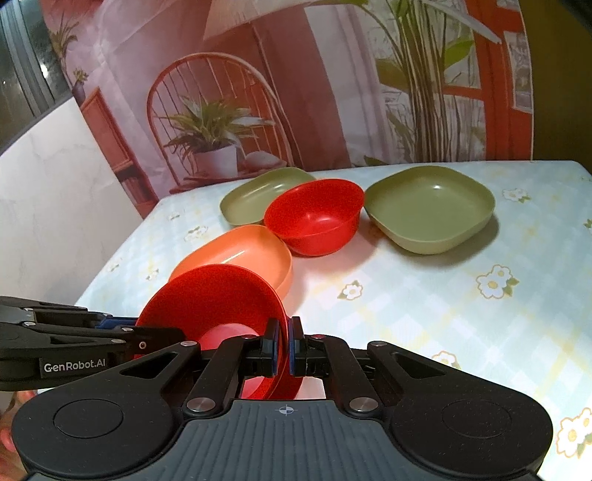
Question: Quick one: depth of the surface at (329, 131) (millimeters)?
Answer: 523 mm

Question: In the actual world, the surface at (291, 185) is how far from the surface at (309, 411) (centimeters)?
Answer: 42.9 cm

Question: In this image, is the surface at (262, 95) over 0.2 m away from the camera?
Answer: yes

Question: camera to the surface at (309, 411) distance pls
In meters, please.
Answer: 0.055 m

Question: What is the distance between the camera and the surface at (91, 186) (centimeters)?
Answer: 92.2 cm

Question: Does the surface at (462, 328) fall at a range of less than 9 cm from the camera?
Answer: no

